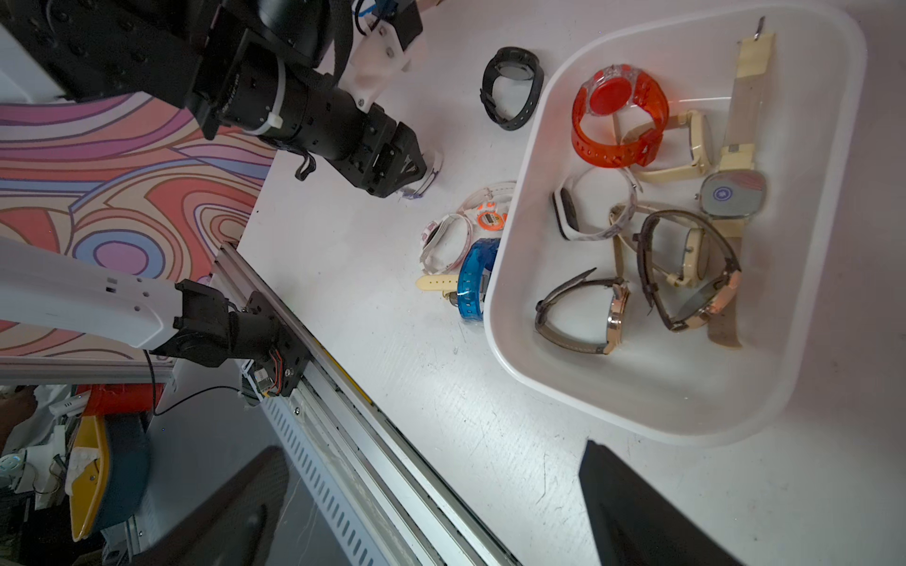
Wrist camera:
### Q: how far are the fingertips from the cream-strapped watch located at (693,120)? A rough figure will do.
Around 0.27 meters, I'd say.

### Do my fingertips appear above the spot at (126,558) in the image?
Yes.

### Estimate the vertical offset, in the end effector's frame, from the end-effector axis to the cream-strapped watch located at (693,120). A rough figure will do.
It's 0.08 meters up.

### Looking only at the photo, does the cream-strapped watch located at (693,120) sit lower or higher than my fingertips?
The cream-strapped watch located at (693,120) is higher in the photo.

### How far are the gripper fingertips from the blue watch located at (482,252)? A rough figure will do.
0.19 meters in a straight line.

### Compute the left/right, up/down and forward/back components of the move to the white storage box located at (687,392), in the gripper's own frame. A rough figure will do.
The gripper should go 0.17 meters right, 0.07 meters down and 0.10 meters forward.

